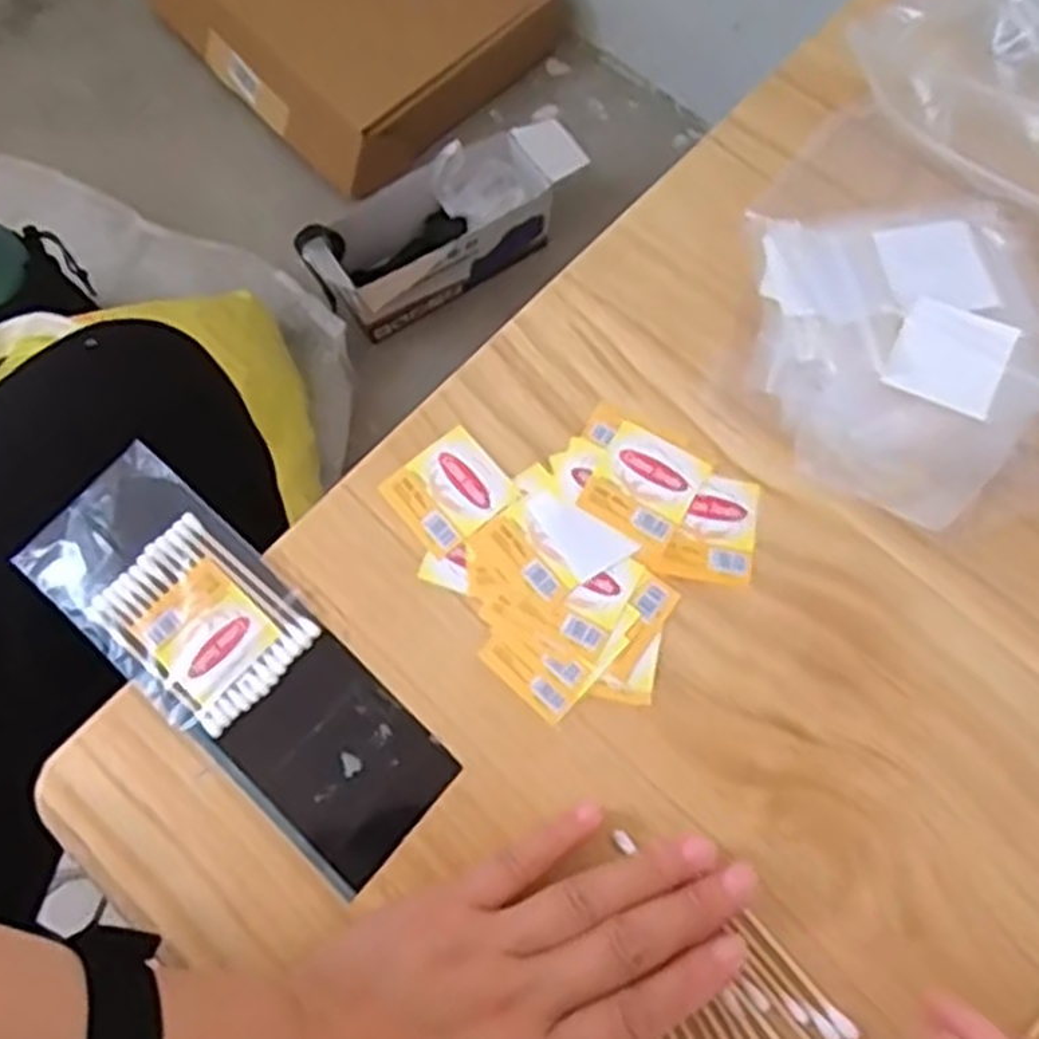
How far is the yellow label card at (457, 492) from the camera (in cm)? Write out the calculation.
Edge pixels: (407, 527), (491, 457)
True size ~ 4.3 cm
Size in the image = sqrt((491 - 407)**2 + (527 - 457)**2) = 109 px
Focal length ~ 1010 px
Depth = focal length * true size / size in the image = 1010 * 4.3 / 109 = 39.8 cm
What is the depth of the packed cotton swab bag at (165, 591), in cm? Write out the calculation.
Edge pixels: (77, 497), (270, 692)
True size ~ 10.5 cm
Size in the image = sqrt((270 - 77)**2 + (692 - 497)**2) = 274 px
Depth = focal length * true size / size in the image = 1010 * 10.5 / 274 = 38.7 cm
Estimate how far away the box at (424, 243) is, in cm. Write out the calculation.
Edge pixels: (325, 296), (581, 147)
True size ~ 29.3 cm
Size in the image = sqrt((581 - 325)**2 + (296 - 147)**2) = 296 px
Depth = focal length * true size / size in the image = 1010 * 29.3 / 296 = 100.0 cm
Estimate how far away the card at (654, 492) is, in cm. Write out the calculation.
Edge pixels: (702, 460), (640, 557)
True size ~ 4.6 cm
Size in the image = sqrt((702 - 640)**2 + (557 - 460)**2) = 115 px
Depth = focal length * true size / size in the image = 1010 * 4.6 / 115 = 40.4 cm
